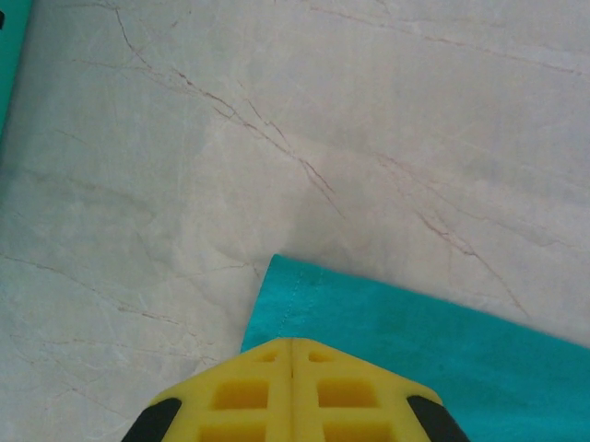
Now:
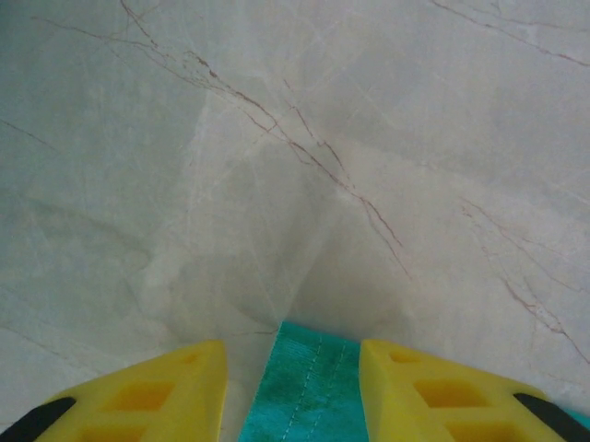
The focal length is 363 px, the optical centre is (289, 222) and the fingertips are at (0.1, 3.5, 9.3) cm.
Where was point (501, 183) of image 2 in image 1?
[406, 139]
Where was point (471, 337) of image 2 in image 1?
[398, 261]
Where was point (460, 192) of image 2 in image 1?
[375, 149]
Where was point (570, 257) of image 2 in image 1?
[471, 192]
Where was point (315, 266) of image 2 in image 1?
[270, 213]
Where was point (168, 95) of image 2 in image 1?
[160, 100]
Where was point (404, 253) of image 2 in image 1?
[337, 199]
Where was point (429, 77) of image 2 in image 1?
[342, 67]
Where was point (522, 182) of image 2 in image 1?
[423, 137]
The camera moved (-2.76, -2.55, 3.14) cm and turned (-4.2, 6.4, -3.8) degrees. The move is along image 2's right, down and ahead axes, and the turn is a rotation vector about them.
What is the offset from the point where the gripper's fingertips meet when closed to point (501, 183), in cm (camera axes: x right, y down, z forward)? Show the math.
In image 1: (406, 139)
Lens distortion: small
Without the rotation = (406, 139) rotated by (4.2, -6.4, 3.8) degrees = (370, 120)
Disparity in x = 370 - 501 = -131 px
Pixels from centre = 370 - 289 = 81 px
Depth = (focal length × move right - pixels from centre × move ahead) / disparity = (363 × (-2.76) - 81 × 3.14) / (-131) = (-1001.88 - 254.34) / (-131) = -1256.22 / (-131) = 9.6 cm
Right of the camera = (x - centre x) × depth / focal length = (501 - 289) × 9.6 / 363 = 5.6 cm
Down from the camera = (y - centre y) × depth / focal length = (183 - 222) × 9.6 / 363 = -1.0 cm
Offset = (right, down, depth) - fingertips = (5.6, -1.0, 9.6) - (0.1, 3.5, 9.3) = (5.5, -4.5, 0.3) cm
Between the fingers? no
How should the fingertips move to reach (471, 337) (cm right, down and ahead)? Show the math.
In image 1: (398, 261)
Lens distortion: small
Without the rotation = (398, 261) rotated by (4.2, -6.4, 3.8) degrees = (353, 239)
Disparity in x = 353 - 471 = -118 px
Pixels from centre = 353 - 289 = 64 px
Depth = (focal length × move right - pixels from centre × move ahead) / disparity = (363 × (-2.76) - 64 × 3.14) / (-118) = (-1001.88 - 200.96) / (-118) = -1202.84 / (-118) = 10.2 cm
Right of the camera = (x - centre x) × depth / focal length = (471 - 289) × 10.2 / 363 = 5.1 cm
Down from the camera = (y - centre y) × depth / focal length = (337 - 222) × 10.2 / 363 = 3.2 cm
Offset = (right, down, depth) - fingertips = (5.1, 3.2, 10.2) - (0.1, 3.5, 9.3) = (5.0, -0.3, 0.9) cm
Between the fingers? no
